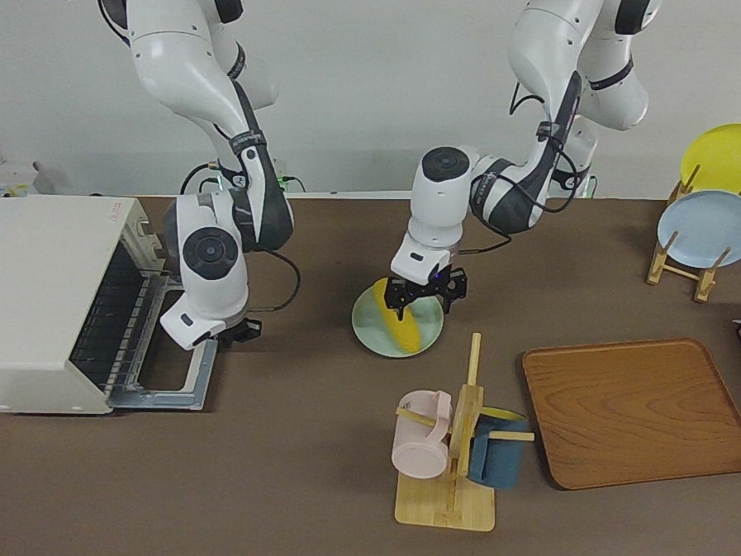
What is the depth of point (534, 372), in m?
0.965
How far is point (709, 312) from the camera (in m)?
1.067
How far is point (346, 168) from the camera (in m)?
1.946
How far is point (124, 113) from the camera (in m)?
1.717
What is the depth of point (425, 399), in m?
0.736
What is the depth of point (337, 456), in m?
0.878
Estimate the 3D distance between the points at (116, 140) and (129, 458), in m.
1.370
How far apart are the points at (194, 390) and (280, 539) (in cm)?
29.8
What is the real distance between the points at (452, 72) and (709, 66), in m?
0.847
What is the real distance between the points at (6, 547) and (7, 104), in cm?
151.8
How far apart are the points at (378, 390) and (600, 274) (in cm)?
55.4
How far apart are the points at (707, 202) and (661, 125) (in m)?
0.978
